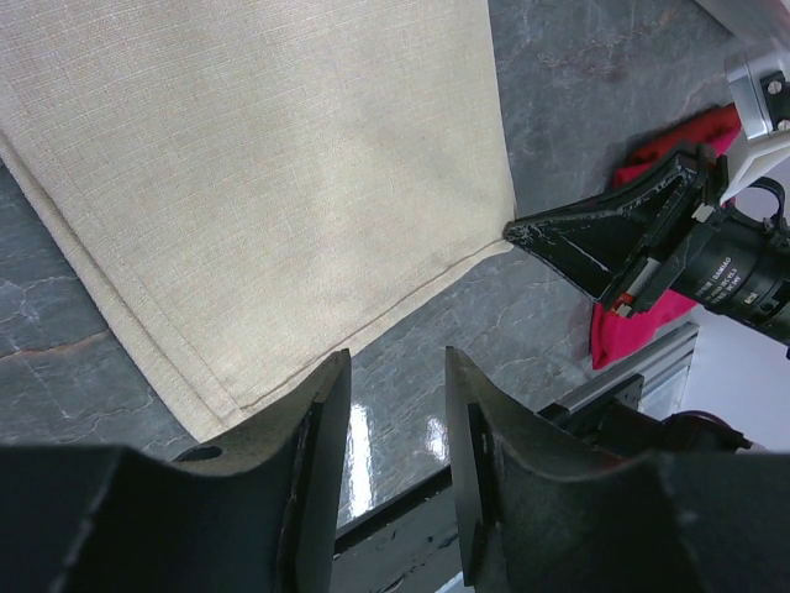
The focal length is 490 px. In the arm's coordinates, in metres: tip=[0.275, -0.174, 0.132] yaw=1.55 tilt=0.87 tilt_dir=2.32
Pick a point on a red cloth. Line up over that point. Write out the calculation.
Red cloth: at (615, 336)
Spot straight below the gripper: (237, 277)
Gap right in the image ≈ 0.383 m
Gap up in the image ≈ -0.132 m
Image right, in the arm's axes = (cos(yaw), sin(yaw)) = (cos(1.55), sin(1.55)) = (0.021, 1.000)
Image up, in the arm's axes = (-sin(yaw), cos(yaw)) = (-1.000, 0.021)
Move = gap right × image right + gap up × image up = 0.383 × (0.021, 1.000) + (-0.132) × (-1.000, 0.021) = (0.140, 0.380) m
Goal = tip + move = (0.275, -0.174) + (0.140, 0.380) = (0.415, 0.206) m
Length of the move = √(0.140² + 0.380²) = 0.405 m
Already lined up (within 0.02 m)? 0.405 ≥ 0.02, so no
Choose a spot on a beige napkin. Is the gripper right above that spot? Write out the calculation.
Beige napkin: at (262, 178)
Spot straight below the gripper: (237, 277)
Gap right in the image ≈ 0.016 m
Gap up in the image ≈ 0.047 m
Image right, in the arm's axes = (cos(yaw), sin(yaw)) = (cos(1.55), sin(1.55)) = (0.021, 1.000)
Image up, in the arm's axes = (-sin(yaw), cos(yaw)) = (-1.000, 0.021)
Move = gap right × image right + gap up × image up = 0.016 × (0.021, 1.000) + 0.047 × (-1.000, 0.021) = (-0.047, 0.017) m
Goal = tip + move = (0.275, -0.174) + (-0.047, 0.017) = (0.228, -0.157) m
Length of the move = √((-0.047)² + 0.017²) = 0.050 m
Lined up (within 0.02 m)? 0.050 ≥ 0.02, so no
